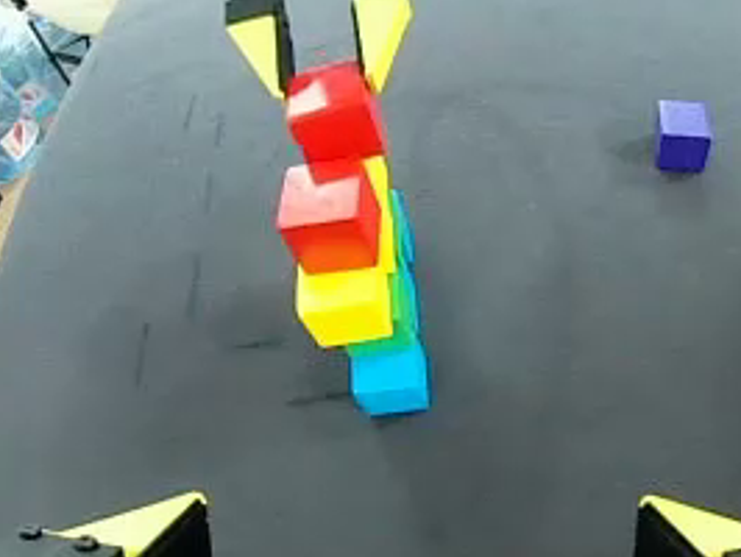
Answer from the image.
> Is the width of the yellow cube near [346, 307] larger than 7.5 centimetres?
no
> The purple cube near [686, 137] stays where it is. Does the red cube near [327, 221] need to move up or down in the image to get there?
up
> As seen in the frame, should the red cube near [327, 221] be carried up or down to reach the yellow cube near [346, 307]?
down
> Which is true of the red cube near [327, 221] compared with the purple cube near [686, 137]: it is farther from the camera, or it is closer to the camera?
closer
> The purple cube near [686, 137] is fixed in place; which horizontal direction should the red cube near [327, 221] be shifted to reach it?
right
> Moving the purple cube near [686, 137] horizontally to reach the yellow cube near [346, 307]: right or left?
left
